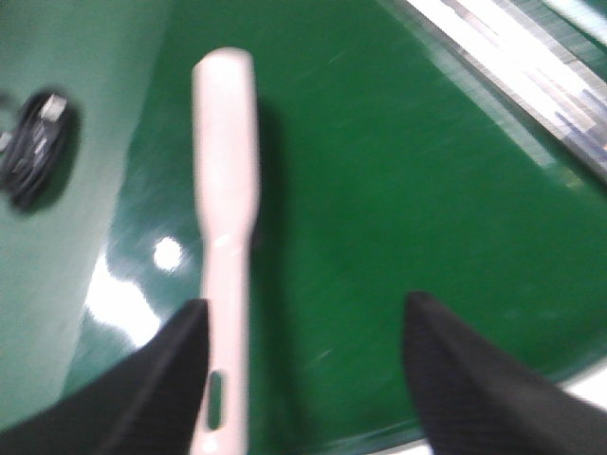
Which is closer to where the photo was taken from, pixel (x=296, y=81) or pixel (x=294, y=328)?
pixel (x=294, y=328)
Estimate the distance between the camera and pixel (x=348, y=162). Use millimetres. No need to be exact. Just the number.
366
Tell me the distance from the camera to pixel (x=167, y=87). Use millimetres. No need to be exact. Just the number.
389
Of pixel (x=409, y=184) and pixel (x=261, y=411), which has the smaller depth?
pixel (x=261, y=411)
Estimate the true distance between pixel (x=348, y=162) and pixel (x=294, y=328). Use millimetres. No need to be exact. Just the number.
134
Check whether the distance from the camera to pixel (x=395, y=221) exceeds 190 mm. Answer yes or no.
yes
